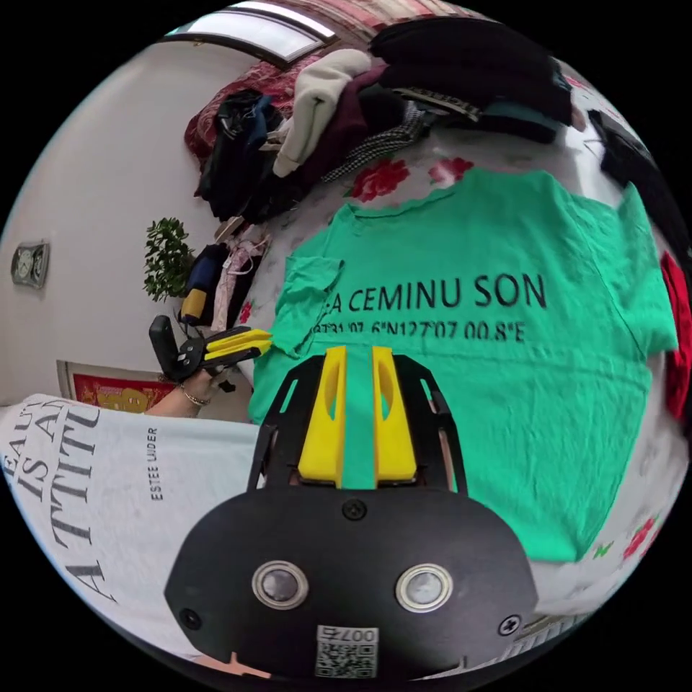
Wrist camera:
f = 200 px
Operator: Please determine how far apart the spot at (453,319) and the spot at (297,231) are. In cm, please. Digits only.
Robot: 45.8
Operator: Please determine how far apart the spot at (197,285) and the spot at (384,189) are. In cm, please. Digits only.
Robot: 56.0
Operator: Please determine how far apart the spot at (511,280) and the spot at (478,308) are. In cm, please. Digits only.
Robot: 5.1
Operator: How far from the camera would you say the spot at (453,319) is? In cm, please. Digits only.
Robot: 21.0
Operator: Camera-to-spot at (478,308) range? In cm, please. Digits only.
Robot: 19.2
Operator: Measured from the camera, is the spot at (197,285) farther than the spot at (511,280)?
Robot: Yep.
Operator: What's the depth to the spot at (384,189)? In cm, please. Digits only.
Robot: 30.6
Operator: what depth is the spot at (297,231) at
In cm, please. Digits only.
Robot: 46.6
